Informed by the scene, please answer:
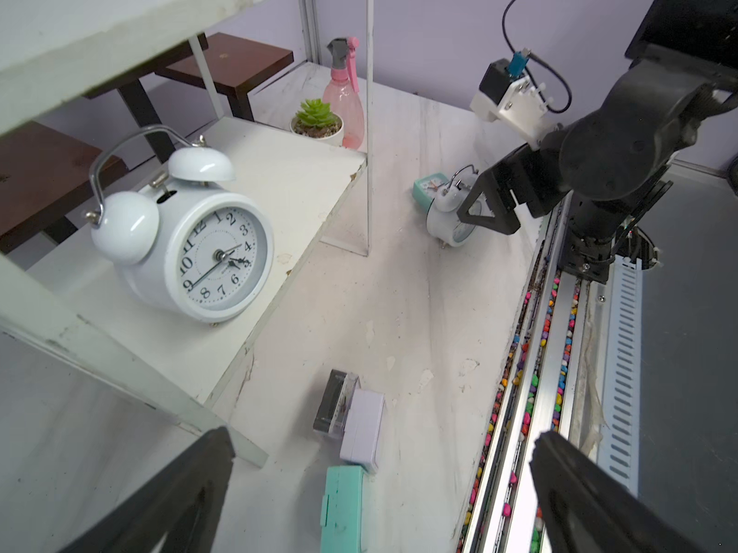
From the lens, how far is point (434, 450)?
1.095 ft

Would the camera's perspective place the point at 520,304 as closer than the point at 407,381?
No

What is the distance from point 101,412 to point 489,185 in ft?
1.566

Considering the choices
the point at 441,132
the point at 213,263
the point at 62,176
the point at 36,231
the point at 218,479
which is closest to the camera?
the point at 218,479

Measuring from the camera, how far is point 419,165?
0.622 meters

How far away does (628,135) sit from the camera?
191mm

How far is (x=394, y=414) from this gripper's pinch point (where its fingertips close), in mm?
279

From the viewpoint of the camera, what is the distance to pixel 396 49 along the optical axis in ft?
2.546

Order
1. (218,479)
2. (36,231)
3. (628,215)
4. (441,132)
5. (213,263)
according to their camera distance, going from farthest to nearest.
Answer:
(441,132) > (628,215) > (36,231) > (213,263) > (218,479)

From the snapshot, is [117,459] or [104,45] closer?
[104,45]

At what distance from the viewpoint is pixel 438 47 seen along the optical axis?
723mm

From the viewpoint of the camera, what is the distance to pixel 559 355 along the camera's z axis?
39.5 centimetres

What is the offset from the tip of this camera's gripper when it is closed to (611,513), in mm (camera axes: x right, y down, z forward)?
(47, -1, -31)

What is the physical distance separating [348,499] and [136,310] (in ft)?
0.712

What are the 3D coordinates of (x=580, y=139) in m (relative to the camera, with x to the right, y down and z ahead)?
(0.152, -0.092, 0.212)

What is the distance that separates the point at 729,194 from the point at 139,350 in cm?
95.6

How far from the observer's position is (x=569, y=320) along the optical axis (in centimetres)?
42.5

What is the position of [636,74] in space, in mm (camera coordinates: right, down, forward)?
(175, -124, 192)

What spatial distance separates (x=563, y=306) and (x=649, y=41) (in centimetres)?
31.0

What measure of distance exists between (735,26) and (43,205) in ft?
1.824

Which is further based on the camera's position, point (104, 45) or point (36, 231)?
point (36, 231)

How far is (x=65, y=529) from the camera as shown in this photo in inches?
12.00

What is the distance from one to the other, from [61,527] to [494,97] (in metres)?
0.567

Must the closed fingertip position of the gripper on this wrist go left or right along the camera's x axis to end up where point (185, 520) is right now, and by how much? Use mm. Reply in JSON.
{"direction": "left", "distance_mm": 51}

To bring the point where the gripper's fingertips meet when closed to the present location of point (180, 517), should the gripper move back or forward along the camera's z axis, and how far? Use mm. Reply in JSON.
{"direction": "back", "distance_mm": 20}

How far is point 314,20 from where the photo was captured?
2.710 ft

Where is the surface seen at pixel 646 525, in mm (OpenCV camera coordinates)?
(56, 47, 60)
